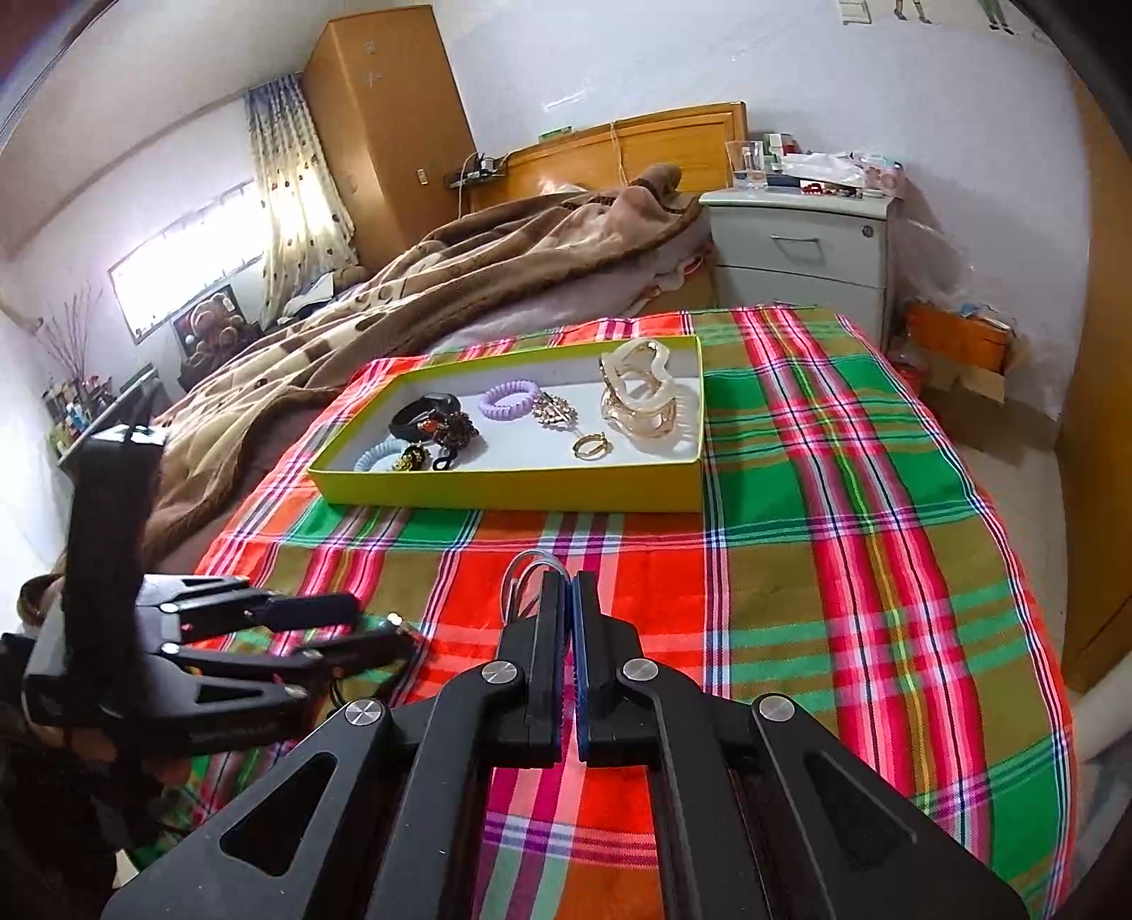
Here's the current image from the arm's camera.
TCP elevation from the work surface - 5.6 centimetres
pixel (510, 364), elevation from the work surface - 2.0 centimetres
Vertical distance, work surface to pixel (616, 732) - 8.8 centimetres
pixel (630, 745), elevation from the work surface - 8.7 centimetres
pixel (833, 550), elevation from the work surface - 0.0 centimetres
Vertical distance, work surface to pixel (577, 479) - 2.4 centimetres
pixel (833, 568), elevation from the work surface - 0.0 centimetres
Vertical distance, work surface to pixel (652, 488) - 1.7 centimetres
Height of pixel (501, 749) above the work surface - 9.1 centimetres
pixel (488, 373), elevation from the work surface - 1.5 centimetres
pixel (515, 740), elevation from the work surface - 9.2 centimetres
